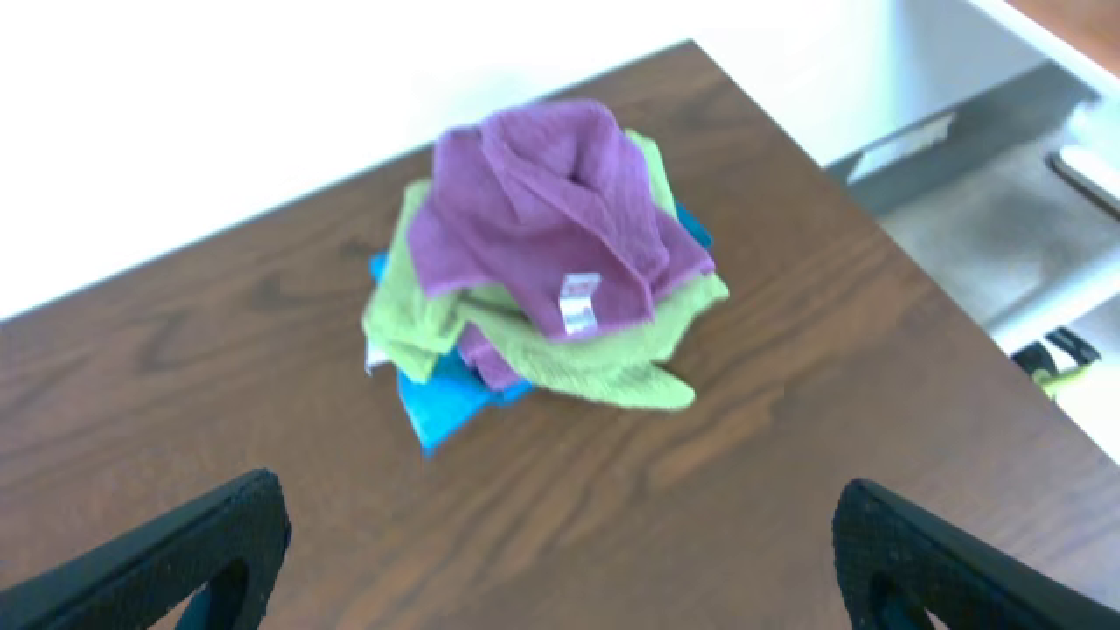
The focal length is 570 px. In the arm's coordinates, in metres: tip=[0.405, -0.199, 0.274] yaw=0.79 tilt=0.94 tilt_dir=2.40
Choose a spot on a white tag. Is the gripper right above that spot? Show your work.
White tag: pixel (581, 282)
Spot straight below the gripper: (580, 599)
Gap right in the picture ≈ 0.004 m
Gap up in the picture ≈ 0.158 m
Picture right, in the arm's axes = (cos(yaw), sin(yaw)) = (cos(0.79), sin(0.79)) = (0.704, 0.710)
Picture up, in the arm's axes = (-sin(yaw), cos(yaw)) = (-0.710, 0.704)
Move = gap right × picture right + gap up × picture up = 0.004 × (0.704, 0.710) + 0.158 × (-0.710, 0.704) = (-0.109, 0.114) m
New position = tip + move = (0.405, -0.199) + (-0.109, 0.114) = (0.296, -0.085) m
Length of the move = √((-0.109)² + 0.114²) = 0.158 m
Lined up (within 0.02 m)? 0.158 ≥ 0.02, so no
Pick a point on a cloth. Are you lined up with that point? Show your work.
Cloth: pixel (538, 212)
Spot straight below the gripper: (580, 599)
Gap right in the picture ≈ -0.019 m
Gap up in the picture ≈ 0.181 m
Picture right, in the arm's axes = (cos(yaw), sin(yaw)) = (cos(0.79), sin(0.79)) = (0.704, 0.710)
Picture up, in the arm's axes = (-sin(yaw), cos(yaw)) = (-0.710, 0.704)
Move = gap right × picture right + gap up × picture up = -0.019 × (0.704, 0.710) + 0.181 × (-0.710, 0.704) = (-0.142, 0.114) m
New position = tip + move = (0.405, -0.199) + (-0.142, 0.114) = (0.263, -0.085) m
Length of the move = √((-0.142)² + 0.114²) = 0.182 m
Lined up (within 0.02 m)? 0.182 ≥ 0.02, so no
